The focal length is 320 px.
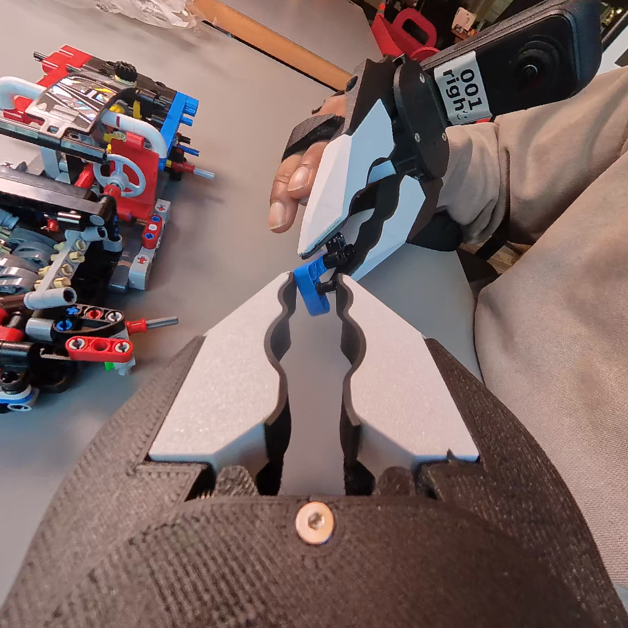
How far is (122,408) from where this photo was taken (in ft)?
0.24

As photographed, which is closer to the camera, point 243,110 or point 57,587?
point 57,587

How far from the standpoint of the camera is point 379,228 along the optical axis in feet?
0.56

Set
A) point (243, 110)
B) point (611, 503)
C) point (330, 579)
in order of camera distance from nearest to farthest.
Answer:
1. point (330, 579)
2. point (611, 503)
3. point (243, 110)

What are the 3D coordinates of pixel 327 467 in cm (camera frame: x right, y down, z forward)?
(0.7, 8.1, 16.9)

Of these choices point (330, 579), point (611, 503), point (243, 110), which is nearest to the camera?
point (330, 579)

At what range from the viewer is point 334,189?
14.8cm

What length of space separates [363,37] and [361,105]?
3.065 ft

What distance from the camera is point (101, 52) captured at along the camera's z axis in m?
0.32

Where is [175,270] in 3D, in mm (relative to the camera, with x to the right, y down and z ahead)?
(-89, -29, 204)

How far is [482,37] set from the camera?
0.18 meters

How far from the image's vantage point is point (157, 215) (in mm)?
208

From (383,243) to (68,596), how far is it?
0.533 ft

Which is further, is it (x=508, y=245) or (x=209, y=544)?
(x=508, y=245)

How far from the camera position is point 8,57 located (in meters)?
0.26

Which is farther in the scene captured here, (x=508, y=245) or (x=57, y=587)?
(x=508, y=245)

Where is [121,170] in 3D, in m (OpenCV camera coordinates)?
(-0.098, -0.074, 0.160)

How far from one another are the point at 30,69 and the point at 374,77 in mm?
296

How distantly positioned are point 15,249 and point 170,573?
0.521 ft

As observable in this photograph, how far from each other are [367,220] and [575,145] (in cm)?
25.9

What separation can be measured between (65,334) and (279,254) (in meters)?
0.15

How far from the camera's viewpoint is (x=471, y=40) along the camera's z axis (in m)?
0.18

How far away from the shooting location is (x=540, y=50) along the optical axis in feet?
0.51
